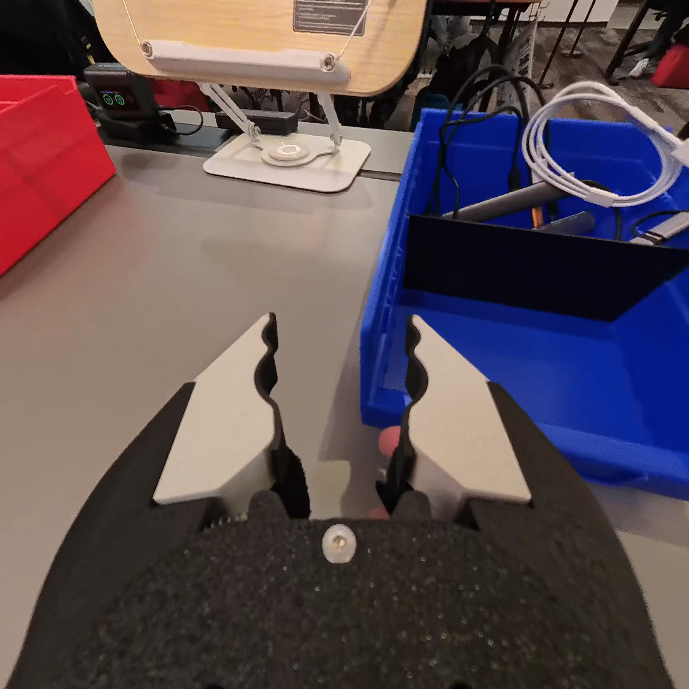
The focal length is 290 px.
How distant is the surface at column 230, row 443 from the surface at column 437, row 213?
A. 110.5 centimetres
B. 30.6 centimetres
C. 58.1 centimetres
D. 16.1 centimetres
B. 30.6 centimetres
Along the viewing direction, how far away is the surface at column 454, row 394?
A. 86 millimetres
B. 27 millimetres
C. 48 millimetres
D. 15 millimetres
A. 86 millimetres
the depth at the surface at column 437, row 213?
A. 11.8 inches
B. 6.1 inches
A. 11.8 inches
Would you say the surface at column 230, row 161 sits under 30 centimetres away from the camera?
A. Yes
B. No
B. No
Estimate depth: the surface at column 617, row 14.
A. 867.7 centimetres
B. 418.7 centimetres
B. 418.7 centimetres
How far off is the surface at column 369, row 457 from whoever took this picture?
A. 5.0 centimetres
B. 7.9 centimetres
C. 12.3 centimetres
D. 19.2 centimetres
D. 19.2 centimetres
